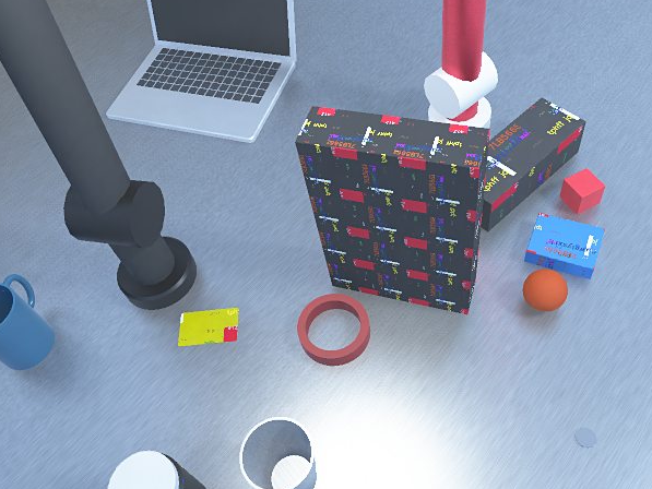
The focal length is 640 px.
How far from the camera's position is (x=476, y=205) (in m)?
0.674

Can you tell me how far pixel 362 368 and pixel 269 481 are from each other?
7.35 inches

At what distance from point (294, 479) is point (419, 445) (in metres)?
0.159

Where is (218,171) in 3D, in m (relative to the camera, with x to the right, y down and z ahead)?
(-0.183, -0.124, 1.091)

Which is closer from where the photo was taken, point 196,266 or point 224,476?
point 224,476

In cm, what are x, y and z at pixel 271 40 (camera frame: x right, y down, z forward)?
(-10.3, -38.3, 120.2)

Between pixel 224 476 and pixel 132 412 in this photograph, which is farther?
pixel 132 412

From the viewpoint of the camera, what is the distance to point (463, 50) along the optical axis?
0.914 meters

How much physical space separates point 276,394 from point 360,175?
1.081ft

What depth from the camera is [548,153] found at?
0.924m

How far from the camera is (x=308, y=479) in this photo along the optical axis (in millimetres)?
704

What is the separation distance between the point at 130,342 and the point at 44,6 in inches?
18.80

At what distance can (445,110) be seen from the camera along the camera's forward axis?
100.5 centimetres

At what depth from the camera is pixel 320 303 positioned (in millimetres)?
886

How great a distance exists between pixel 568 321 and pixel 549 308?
4.1 cm

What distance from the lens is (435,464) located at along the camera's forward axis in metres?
0.765

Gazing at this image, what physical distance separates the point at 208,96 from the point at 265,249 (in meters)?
0.371

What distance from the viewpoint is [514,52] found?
3.787 feet

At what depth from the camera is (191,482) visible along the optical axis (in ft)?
2.338

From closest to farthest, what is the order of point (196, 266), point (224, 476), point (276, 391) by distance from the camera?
1. point (224, 476)
2. point (276, 391)
3. point (196, 266)

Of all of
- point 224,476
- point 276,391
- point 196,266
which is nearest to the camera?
point 224,476

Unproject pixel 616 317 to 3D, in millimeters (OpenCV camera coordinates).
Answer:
(382, 96, 839)
